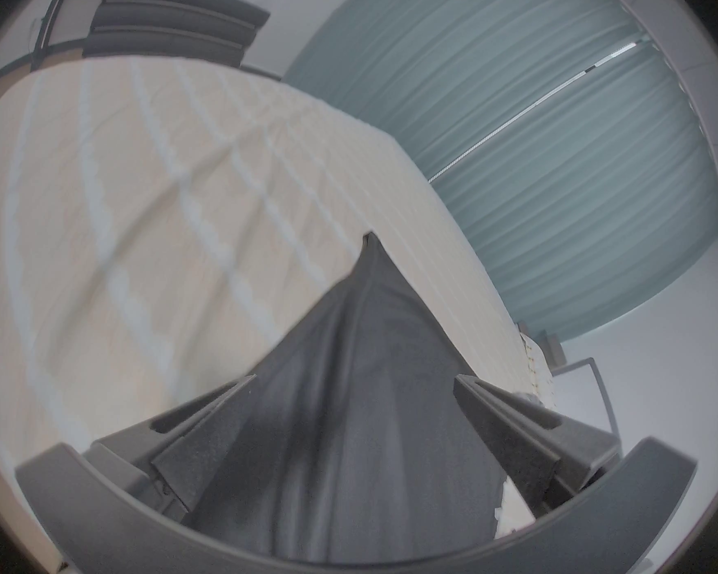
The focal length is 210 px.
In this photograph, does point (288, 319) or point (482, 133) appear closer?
point (288, 319)

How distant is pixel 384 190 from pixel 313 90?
1694 millimetres

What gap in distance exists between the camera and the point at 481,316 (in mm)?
610

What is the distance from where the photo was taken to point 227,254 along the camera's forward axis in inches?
5.90

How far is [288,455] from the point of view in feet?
0.388

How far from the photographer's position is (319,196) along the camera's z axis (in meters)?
0.273

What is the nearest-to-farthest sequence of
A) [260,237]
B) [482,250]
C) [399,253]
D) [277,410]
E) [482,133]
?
[277,410] < [260,237] < [399,253] < [482,133] < [482,250]

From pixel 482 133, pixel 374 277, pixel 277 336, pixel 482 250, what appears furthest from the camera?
pixel 482 250

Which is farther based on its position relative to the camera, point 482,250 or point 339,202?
point 482,250

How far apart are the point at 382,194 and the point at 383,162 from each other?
0.248 meters

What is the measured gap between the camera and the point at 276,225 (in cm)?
20.0

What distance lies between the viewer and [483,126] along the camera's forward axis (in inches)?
39.93

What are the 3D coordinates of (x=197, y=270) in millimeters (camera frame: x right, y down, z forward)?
(-116, -11, 129)

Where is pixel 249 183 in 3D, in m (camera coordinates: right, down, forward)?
(-0.116, -0.110, 0.194)

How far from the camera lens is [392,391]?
0.687 feet

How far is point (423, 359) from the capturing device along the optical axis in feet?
0.897

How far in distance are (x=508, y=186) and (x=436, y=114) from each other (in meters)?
0.670

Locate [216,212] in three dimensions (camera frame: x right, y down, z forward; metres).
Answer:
(-0.123, -0.064, 0.155)

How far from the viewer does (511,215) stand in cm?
119.1

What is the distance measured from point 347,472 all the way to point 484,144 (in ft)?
5.315

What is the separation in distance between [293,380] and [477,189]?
5.026 feet

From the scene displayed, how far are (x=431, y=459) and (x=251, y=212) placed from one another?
1.077ft

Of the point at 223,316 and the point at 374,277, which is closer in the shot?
the point at 223,316
